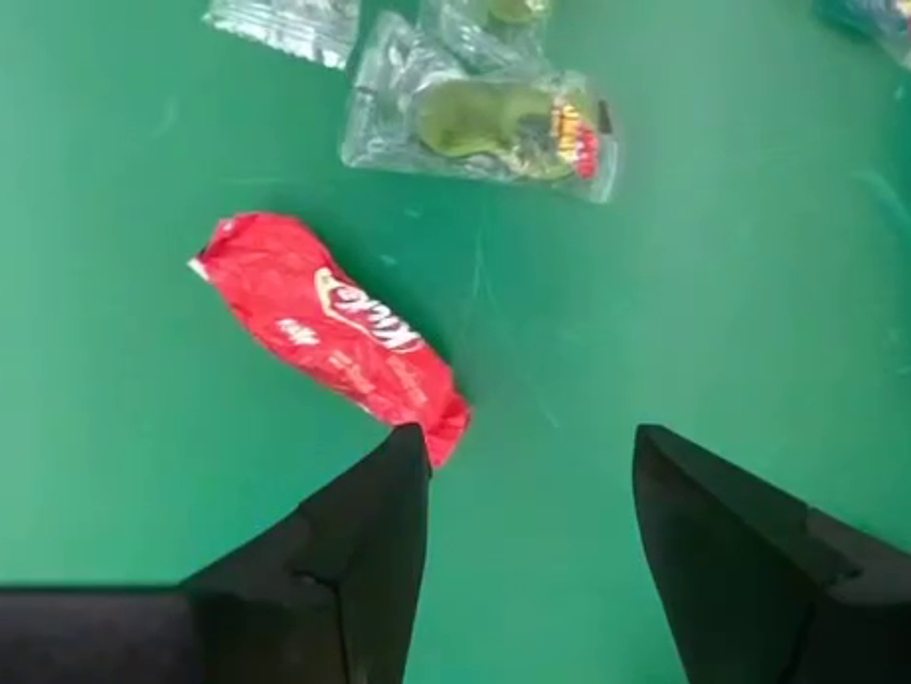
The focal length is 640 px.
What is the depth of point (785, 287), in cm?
18.7
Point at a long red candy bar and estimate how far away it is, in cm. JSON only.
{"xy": [329, 329], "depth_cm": 16.7}
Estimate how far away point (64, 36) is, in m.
0.164
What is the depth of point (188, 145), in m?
0.173
